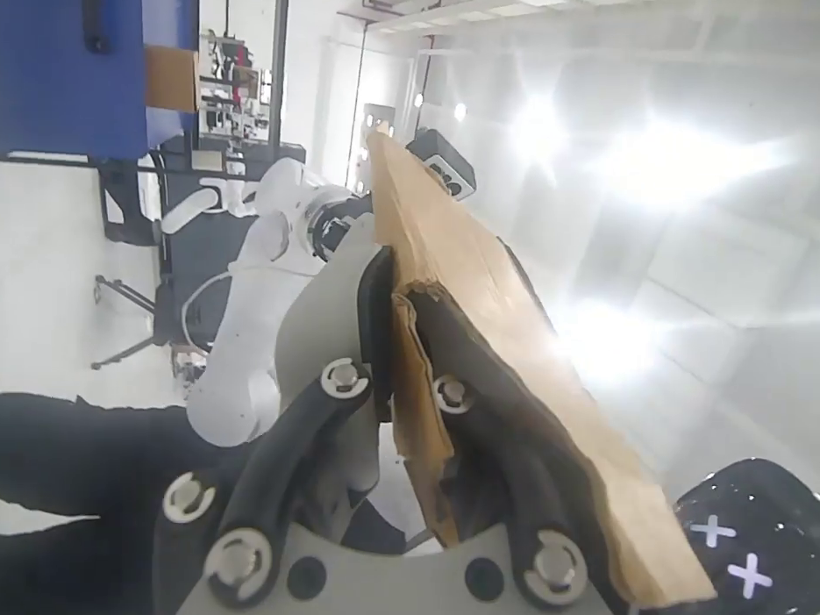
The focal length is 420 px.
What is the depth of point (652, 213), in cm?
510.9
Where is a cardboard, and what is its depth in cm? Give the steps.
Pixel: (168, 70)
Edge pixels: (171, 47), (172, 109)
Size in pixels = sqrt((172 - 171)^2 + (109 - 47)^2) = 62 px
Actual size ≈ 8.6 cm
Depth = focal length * actual size / size in pixels = 420 * 8.6 / 62 = 58.3 cm
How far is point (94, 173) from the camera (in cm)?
275.3
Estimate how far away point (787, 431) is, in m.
3.608
